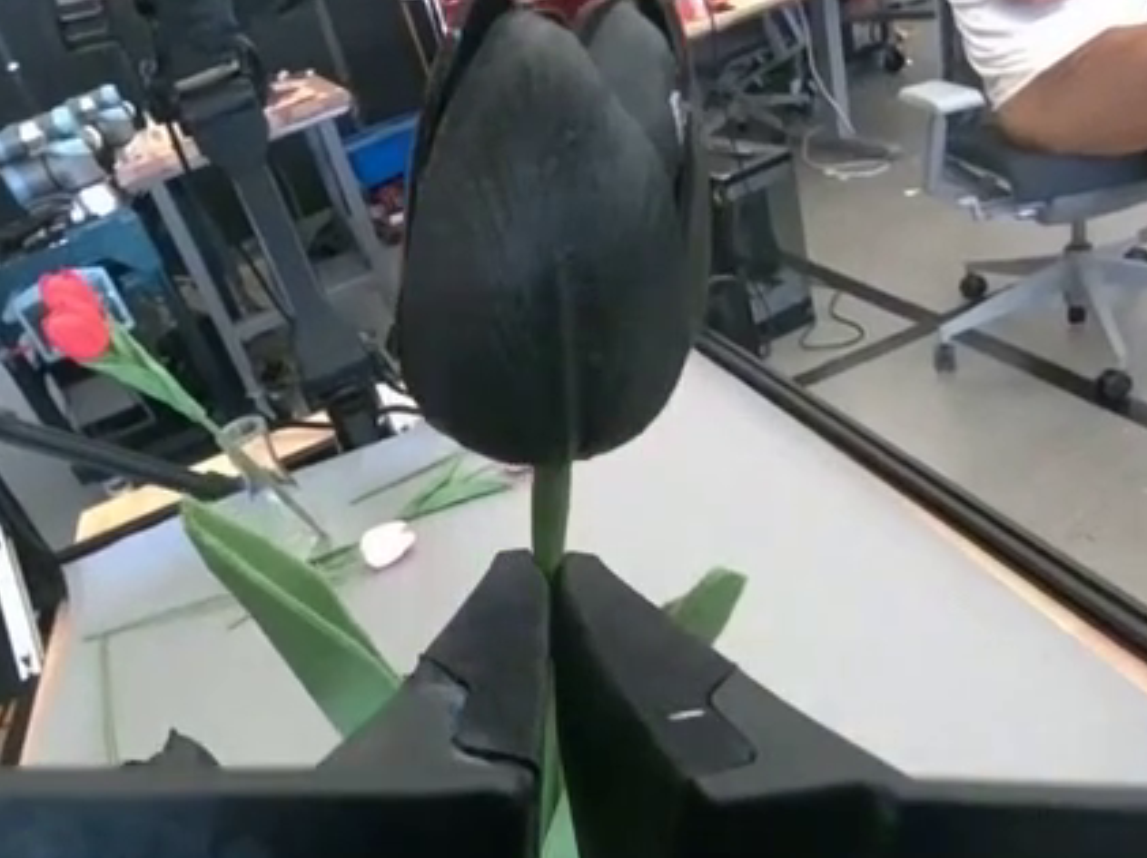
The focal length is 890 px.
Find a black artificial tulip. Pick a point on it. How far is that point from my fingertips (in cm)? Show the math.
Where the fingertips would meet: pixel (558, 581), depth ≈ 10.9 cm
Black artificial tulip: pixel (551, 306), depth ≈ 9.0 cm
Forward = object depth − fingertip depth = 9.0 − 10.9 = -1.9 cm
Right of the fingertips ≈ -0.2 cm
Down from the fingertips ≈ -3.1 cm
Distance = √(forward² + right² + down²) = √((-1.9)² + (-0.2)² + (-3.1)²) = 3.6 cm
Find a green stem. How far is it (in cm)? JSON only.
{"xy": [551, 491], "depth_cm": 10.5}
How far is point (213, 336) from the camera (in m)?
2.990
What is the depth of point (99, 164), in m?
2.655
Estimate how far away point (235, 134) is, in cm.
77.9
